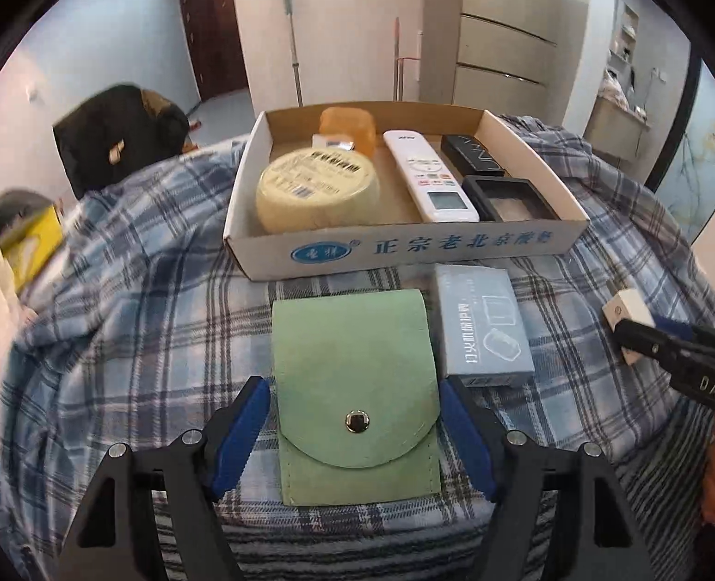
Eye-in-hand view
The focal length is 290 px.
Under 5 cm from the camera, the surface at [305, 514]?
No.
What's the distance from my viewpoint to the surface at [413, 380]?
11.3 cm.
Compute the depth of the surface at [359, 61] in camera coordinates.
115.1 cm.
Estimate how far the surface at [305, 514] lies from the surface at [186, 256] in the physical scene.
17.7 cm.
Need to know if the surface at [191, 370] is further from the camera than the surface at [186, 256].
No.
What distance separates the surface at [316, 153] from the camera?
16.1 cm.
